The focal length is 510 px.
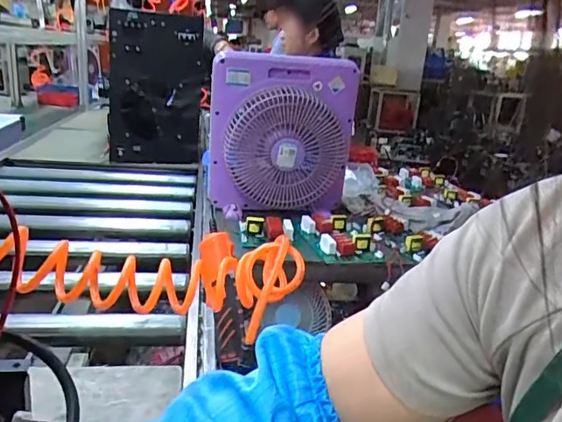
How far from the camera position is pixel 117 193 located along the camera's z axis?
1.331m

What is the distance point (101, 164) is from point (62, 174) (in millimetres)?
127

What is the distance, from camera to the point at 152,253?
1.017 meters

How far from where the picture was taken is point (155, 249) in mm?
1016

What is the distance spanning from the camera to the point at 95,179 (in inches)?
55.44

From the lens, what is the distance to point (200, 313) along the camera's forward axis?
77.2cm

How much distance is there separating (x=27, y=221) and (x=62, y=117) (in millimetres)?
1077

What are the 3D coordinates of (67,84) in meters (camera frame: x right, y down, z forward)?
(-0.996, -0.591, 2.370)

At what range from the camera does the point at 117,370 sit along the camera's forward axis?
626 millimetres

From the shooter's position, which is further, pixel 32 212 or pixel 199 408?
pixel 32 212

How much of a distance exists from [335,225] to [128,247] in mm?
427

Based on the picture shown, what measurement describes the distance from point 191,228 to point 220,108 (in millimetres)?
303

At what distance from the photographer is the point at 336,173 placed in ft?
3.704

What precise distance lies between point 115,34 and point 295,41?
0.624 meters

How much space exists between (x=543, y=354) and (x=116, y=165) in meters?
1.425

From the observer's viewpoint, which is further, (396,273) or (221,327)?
(396,273)

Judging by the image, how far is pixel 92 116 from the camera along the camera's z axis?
2138mm

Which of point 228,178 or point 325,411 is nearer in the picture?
point 325,411

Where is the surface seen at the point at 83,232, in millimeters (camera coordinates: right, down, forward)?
(-431, 47, 1109)

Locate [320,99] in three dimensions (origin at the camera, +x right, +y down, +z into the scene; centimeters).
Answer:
(8.5, -23.7, 107.8)

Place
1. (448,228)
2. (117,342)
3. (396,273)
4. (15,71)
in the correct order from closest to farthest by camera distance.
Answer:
(117,342), (396,273), (448,228), (15,71)

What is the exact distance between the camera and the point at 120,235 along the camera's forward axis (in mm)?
1137

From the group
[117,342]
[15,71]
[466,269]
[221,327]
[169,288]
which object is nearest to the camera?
[466,269]
